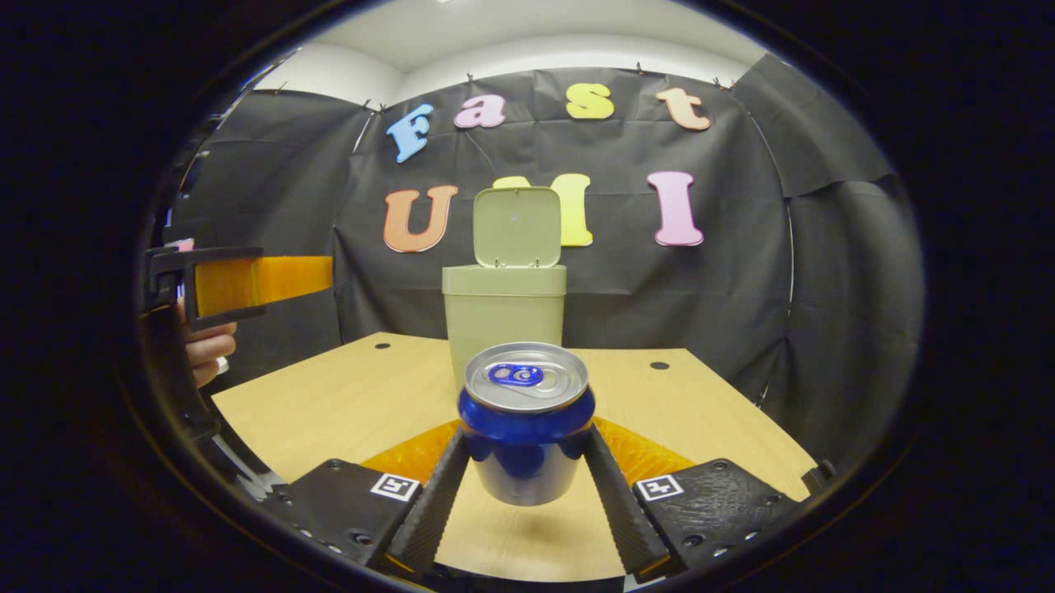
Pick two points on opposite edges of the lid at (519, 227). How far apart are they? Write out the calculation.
True span ≈ 19.0 cm
Edge pixels: (473, 227), (560, 227)
Span in pixels = 560 - 473 = 87 px
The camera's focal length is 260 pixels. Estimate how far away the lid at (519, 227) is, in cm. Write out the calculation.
Distance from the camera = focal length · true span / span in pixels = 260 · 19.0 / 87 = 56.8 cm
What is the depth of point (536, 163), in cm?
83.5
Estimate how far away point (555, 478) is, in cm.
10.3
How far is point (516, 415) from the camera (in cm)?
9.4
